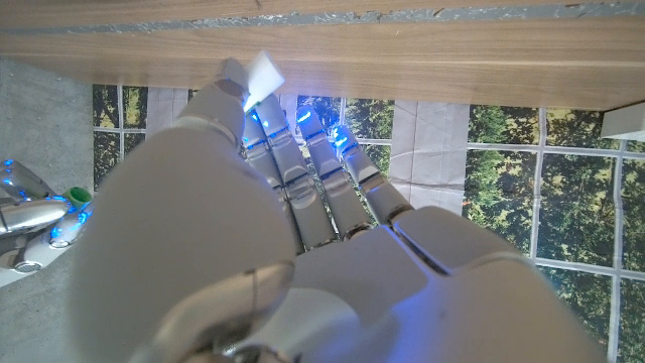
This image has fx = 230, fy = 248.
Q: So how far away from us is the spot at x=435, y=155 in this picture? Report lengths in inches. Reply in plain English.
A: About 18.8 inches.
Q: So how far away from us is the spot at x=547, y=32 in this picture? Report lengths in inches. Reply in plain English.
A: About 9.5 inches.
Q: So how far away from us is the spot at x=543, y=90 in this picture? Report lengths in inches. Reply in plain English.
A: About 14.2 inches.
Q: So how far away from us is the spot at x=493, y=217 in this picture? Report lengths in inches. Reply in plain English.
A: About 17.7 inches.
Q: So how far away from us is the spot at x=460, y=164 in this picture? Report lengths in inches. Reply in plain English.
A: About 18.3 inches.
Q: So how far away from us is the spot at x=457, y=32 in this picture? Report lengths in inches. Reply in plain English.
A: About 10.1 inches.
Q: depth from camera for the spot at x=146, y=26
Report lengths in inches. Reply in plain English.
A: 13.2 inches, roughly.
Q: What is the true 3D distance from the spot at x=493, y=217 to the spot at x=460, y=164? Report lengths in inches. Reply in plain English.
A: roughly 4.5 inches
